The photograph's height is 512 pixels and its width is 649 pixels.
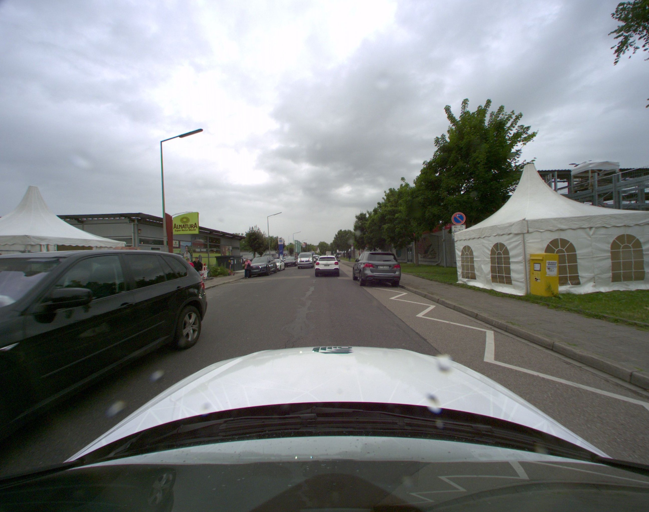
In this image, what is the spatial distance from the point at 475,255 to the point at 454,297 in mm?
2733

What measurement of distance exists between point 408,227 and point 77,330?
23.1 meters

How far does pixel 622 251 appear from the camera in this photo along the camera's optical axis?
326 inches

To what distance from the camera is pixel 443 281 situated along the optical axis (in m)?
12.1

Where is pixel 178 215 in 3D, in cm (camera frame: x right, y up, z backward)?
(-1176, 302, -1900)

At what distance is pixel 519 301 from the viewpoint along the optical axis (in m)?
7.17

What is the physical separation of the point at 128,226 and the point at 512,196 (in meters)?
24.0

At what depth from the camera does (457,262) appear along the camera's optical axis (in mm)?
11285

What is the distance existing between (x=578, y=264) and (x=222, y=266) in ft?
80.5

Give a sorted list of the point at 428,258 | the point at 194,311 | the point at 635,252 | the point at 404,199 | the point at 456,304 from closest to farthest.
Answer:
1. the point at 194,311
2. the point at 456,304
3. the point at 635,252
4. the point at 404,199
5. the point at 428,258

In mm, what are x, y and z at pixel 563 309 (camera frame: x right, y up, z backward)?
(5782, -1342, -5979)

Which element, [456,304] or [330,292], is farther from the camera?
[330,292]

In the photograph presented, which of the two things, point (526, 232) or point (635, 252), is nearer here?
point (526, 232)

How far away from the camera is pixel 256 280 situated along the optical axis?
1705 cm

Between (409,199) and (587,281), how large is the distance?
35.6ft

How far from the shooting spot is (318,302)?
7.72m

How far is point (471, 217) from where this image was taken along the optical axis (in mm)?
15237

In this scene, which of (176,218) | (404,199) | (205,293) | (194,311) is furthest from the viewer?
(176,218)

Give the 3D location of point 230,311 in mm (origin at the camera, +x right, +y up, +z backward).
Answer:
(-2760, -1594, -6837)

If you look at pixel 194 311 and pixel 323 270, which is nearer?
pixel 194 311

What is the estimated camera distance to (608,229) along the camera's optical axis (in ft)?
24.2

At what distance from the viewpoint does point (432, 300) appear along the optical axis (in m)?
8.39

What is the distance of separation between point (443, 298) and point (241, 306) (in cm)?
652
